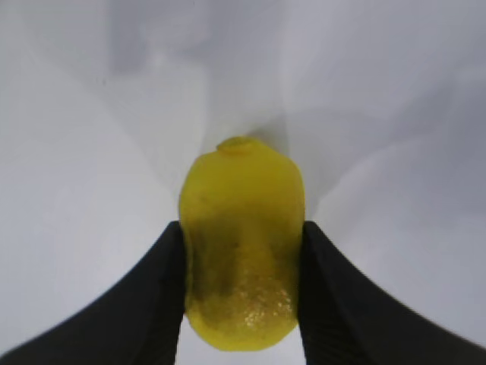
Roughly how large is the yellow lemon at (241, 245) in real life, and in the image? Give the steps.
True size ≈ 5.9 cm
Edges: (241, 137), (241, 350)
Size in the image = 350 − 137 = 213 px
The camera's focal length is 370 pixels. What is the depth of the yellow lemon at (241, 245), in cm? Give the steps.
Distance = focal length × true size ÷ size in the image = 370 × 5.9 ÷ 213 = 10.2 cm
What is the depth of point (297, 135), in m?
0.13
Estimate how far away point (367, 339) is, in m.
0.06
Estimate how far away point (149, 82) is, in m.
0.12
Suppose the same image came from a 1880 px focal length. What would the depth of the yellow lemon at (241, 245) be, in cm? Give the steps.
Distance = focal length × true size ÷ size in the image = 1880 × 5.9 ÷ 213 = 52.1 cm
